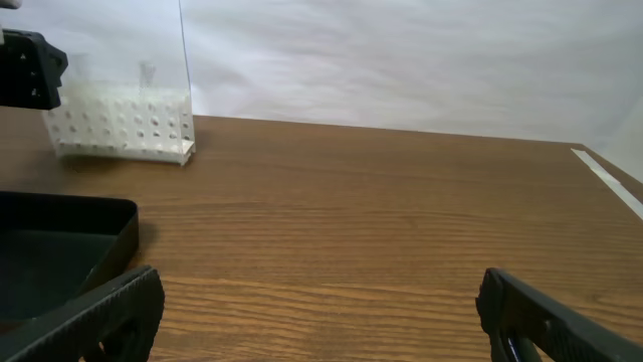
<question>I'm trying to figure out how much farther back the point at (626, 190) is than the point at (155, 290). Any idea? Answer in cm.</question>
<answer>42.3</answer>
<question>Pick the nearer of the point at (405, 334) and the point at (345, 269).</question>
<answer>point at (405, 334)</answer>
<question>Could you figure out which of the point at (308, 285) and the point at (379, 123) is farther away?</question>
<answer>point at (379, 123)</answer>
<question>distance from camera to the point at (509, 20)? Answer in cm.</question>
<answer>54.7</answer>
<question>Estimate the distance that separates the point at (626, 190) and the point at (345, 269). Answer in cm.</question>
<answer>50.5</answer>
